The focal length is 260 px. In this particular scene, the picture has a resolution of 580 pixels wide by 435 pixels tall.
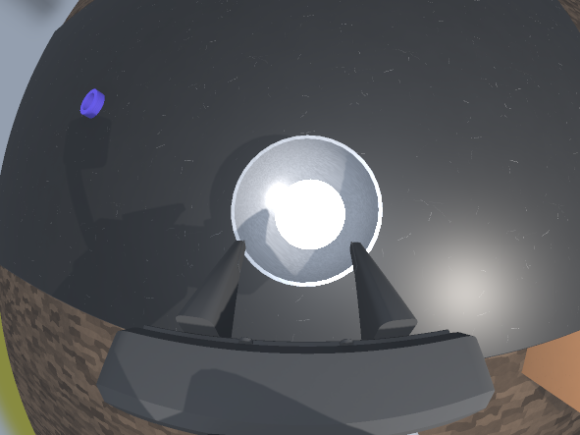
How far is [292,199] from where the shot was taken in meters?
0.24

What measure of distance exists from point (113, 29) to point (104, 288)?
20.58 inches

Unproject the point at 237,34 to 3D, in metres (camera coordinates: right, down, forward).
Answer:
(-0.071, -0.244, 0.280)

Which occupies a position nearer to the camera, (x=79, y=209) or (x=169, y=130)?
(x=169, y=130)

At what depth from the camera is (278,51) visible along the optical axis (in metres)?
0.26

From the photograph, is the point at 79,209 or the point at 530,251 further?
the point at 79,209

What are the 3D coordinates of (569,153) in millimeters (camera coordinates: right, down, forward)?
(356, -79, 179)

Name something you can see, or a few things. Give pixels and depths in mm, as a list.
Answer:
- bowl [305,209]: 233 mm

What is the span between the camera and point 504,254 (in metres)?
0.19

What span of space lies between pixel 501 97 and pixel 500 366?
4.697 ft

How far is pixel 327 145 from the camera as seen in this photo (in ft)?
0.67

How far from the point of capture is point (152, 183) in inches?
10.80

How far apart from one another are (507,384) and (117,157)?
1840mm

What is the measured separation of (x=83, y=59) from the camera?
14.47 inches

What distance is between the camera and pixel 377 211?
7.33 inches

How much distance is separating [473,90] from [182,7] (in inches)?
18.48

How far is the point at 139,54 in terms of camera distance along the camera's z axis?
317mm
